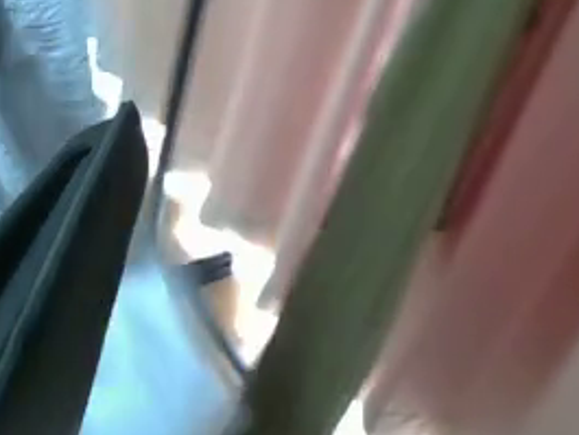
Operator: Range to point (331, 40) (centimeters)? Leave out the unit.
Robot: 81.2
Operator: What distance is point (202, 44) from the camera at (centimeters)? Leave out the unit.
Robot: 104.7
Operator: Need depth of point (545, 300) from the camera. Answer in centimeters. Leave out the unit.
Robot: 75.9
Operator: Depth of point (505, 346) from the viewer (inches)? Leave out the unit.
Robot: 32.7
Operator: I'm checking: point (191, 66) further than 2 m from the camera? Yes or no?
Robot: No
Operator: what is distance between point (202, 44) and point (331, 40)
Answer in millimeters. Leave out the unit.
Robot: 297
